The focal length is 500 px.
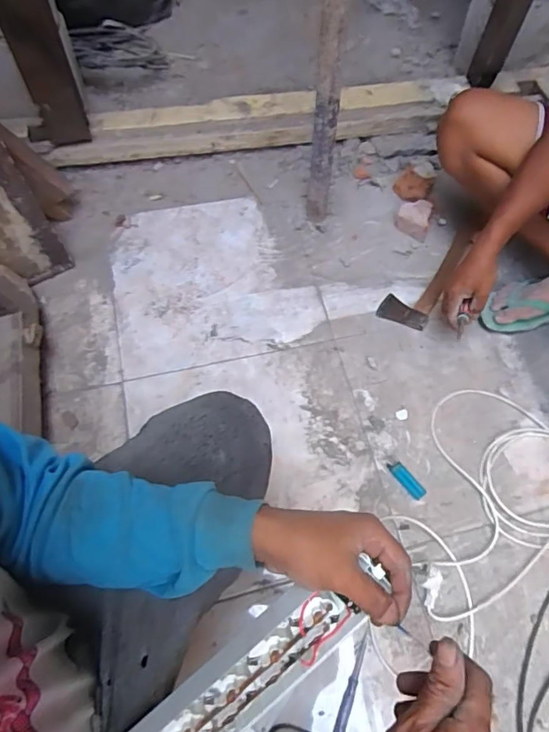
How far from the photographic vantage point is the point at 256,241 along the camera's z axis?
1056 millimetres

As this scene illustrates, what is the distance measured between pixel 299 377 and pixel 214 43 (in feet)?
3.411

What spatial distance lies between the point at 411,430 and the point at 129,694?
0.592 m

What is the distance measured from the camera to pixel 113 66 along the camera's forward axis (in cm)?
123.3

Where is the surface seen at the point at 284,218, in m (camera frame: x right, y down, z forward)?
(0.026, -0.319, 1.081)

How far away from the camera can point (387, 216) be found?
1.075 m

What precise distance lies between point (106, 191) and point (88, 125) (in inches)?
5.39

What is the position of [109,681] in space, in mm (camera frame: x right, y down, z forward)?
(-135, 263, 423)

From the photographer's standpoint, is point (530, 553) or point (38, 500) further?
point (530, 553)

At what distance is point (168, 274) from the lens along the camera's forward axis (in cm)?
102.4

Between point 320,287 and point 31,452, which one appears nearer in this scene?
point 31,452

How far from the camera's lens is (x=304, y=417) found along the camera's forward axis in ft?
2.896

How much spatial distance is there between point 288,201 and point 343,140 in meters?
0.224

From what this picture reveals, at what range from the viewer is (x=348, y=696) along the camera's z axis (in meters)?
0.690

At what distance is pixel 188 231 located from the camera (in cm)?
108.0

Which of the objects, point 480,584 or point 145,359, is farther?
point 145,359

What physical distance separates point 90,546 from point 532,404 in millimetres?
787

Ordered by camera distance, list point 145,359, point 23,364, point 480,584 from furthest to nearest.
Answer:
1. point 145,359
2. point 23,364
3. point 480,584

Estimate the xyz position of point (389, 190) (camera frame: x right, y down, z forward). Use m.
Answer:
(0.264, -0.397, 1.107)

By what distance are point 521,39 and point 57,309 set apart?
125.0 cm

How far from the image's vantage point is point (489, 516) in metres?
0.790

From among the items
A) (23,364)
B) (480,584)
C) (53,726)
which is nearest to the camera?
(53,726)

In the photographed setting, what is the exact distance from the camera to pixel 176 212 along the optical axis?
3.619 feet
